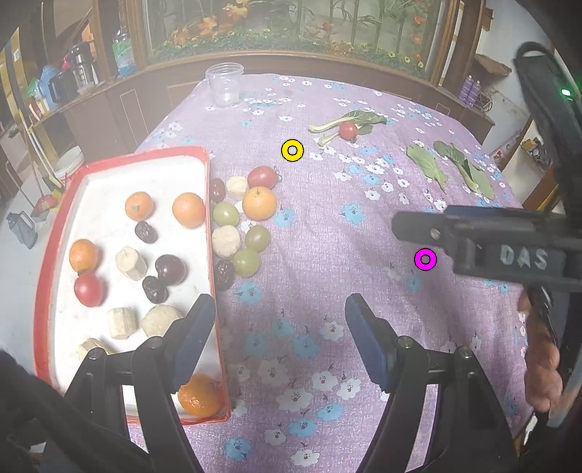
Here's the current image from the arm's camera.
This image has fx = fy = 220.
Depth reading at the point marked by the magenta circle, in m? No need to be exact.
0.22
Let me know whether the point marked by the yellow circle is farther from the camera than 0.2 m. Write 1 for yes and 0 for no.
1
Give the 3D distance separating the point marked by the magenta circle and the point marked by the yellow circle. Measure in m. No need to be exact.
0.23
